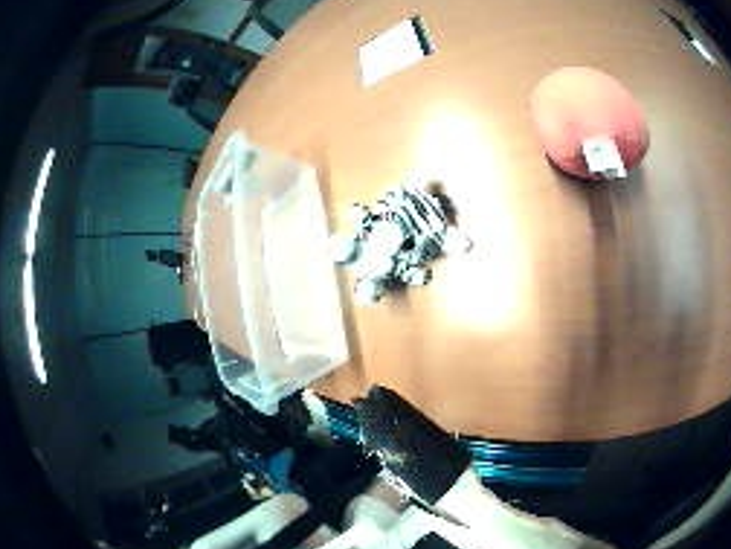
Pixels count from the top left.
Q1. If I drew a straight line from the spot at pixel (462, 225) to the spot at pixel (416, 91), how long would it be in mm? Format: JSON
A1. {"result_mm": 240}

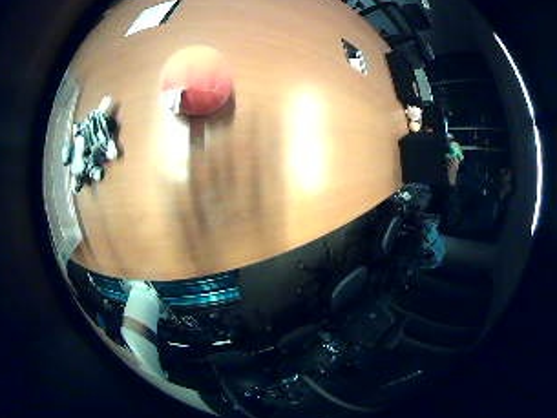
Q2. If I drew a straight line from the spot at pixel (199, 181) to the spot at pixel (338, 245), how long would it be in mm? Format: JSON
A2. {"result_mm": 1882}

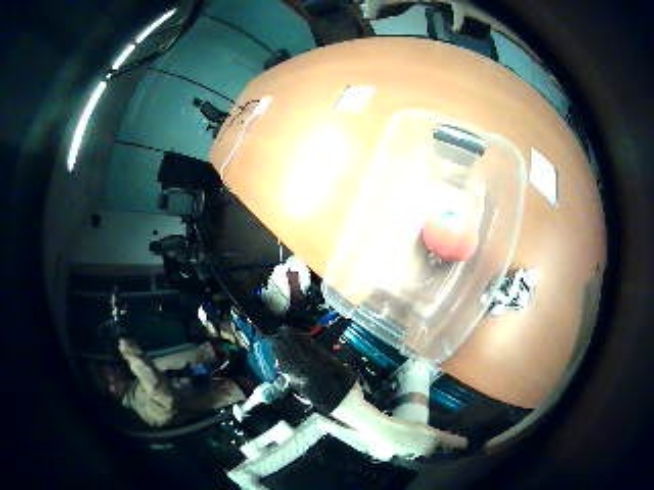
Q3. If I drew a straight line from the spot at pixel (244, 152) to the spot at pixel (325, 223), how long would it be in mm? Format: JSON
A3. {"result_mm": 885}

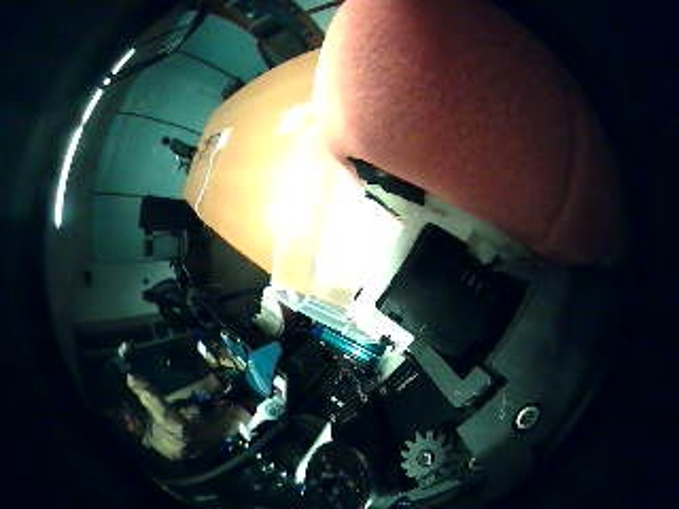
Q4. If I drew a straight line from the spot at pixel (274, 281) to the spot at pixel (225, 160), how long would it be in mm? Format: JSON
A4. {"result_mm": 1054}

